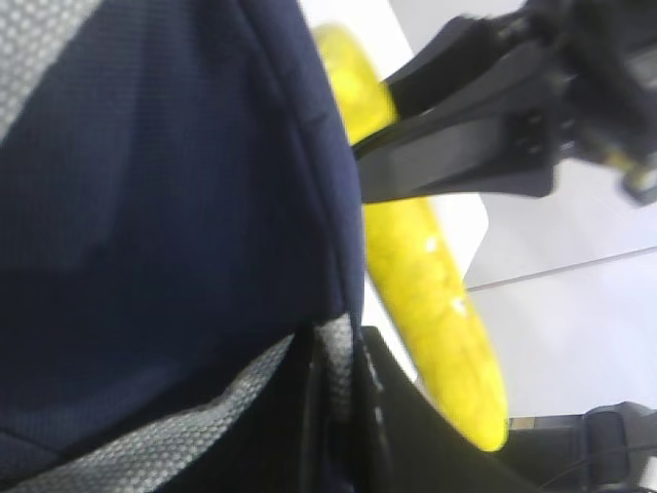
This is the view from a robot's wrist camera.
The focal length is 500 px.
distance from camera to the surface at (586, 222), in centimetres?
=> About 75.2 centimetres.
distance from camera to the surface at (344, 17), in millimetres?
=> Depth: 556 millimetres.
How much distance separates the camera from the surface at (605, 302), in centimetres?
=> Around 79.1 centimetres.
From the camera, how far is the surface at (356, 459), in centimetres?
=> Close to 10.0 centimetres.
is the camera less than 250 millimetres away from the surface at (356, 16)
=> No
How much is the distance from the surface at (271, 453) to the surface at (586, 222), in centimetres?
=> I'd say 78.7 centimetres.
